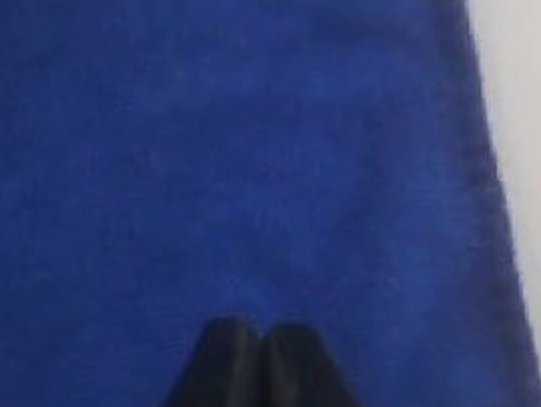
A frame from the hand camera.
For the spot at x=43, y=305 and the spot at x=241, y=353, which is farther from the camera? The spot at x=43, y=305, it's more distant.
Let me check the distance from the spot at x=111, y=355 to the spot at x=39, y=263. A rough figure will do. 2 centimetres or so.
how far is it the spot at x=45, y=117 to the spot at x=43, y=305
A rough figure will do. About 3 centimetres apart.
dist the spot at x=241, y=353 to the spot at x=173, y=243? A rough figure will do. The distance is about 7 centimetres.
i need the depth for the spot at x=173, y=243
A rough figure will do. I'd say 18 centimetres.
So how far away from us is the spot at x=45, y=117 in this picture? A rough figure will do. It's 17 centimetres away.
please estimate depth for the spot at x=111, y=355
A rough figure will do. The depth is 18 centimetres.
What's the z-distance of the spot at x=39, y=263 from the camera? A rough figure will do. The spot at x=39, y=263 sits about 18 centimetres away.
